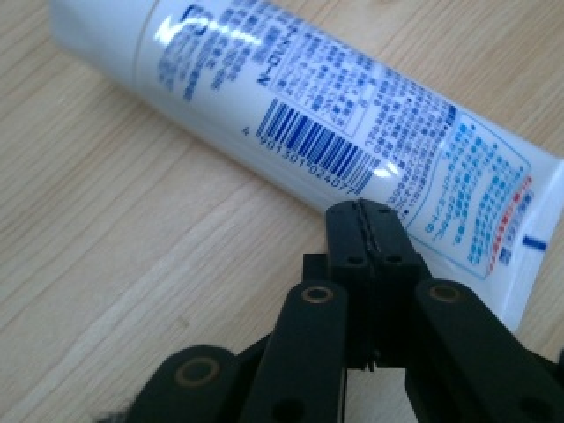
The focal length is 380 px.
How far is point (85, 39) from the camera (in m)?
0.102
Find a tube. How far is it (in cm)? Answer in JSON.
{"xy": [341, 113], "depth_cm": 10.2}
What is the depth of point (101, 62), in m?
0.105
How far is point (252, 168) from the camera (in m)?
0.115
